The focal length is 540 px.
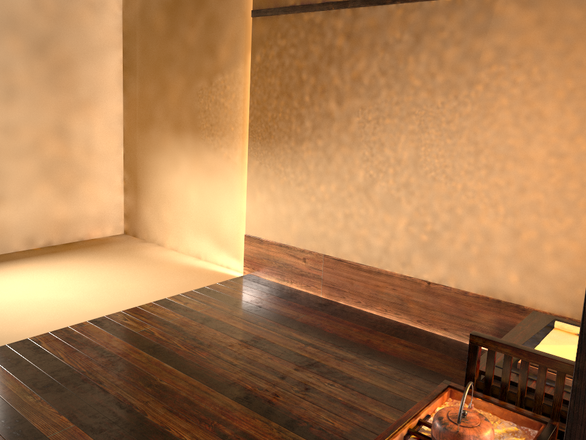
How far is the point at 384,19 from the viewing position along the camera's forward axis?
131 inches

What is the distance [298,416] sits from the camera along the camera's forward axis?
94.7 inches

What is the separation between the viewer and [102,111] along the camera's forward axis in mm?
5117

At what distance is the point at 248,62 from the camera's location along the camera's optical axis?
4.18 meters

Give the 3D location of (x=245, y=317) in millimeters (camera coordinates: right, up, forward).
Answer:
(-307, -625, 3476)

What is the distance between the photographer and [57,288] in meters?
3.95

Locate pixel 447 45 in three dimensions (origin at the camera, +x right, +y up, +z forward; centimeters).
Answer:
(90, 101, 308)

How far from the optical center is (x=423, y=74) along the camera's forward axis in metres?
3.20

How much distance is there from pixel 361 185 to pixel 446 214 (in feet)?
2.02

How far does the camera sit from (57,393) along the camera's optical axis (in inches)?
98.6

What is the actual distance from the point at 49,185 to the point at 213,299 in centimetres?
215

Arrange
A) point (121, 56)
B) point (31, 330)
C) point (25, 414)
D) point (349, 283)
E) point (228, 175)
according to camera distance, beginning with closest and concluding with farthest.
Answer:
point (25, 414), point (31, 330), point (349, 283), point (228, 175), point (121, 56)

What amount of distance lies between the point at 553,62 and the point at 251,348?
223cm

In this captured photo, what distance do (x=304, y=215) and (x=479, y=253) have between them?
1314 millimetres

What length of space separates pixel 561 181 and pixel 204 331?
2.17m

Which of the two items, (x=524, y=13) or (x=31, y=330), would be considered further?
(x=31, y=330)

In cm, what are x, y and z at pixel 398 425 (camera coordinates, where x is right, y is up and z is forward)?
(36, -69, 184)

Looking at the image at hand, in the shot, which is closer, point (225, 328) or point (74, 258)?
point (225, 328)

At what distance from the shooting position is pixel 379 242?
3556 mm

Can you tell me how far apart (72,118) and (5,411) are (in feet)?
10.5

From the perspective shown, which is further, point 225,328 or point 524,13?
point 225,328

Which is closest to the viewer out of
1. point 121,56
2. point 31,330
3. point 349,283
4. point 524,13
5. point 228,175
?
point 524,13

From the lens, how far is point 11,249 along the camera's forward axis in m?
4.70
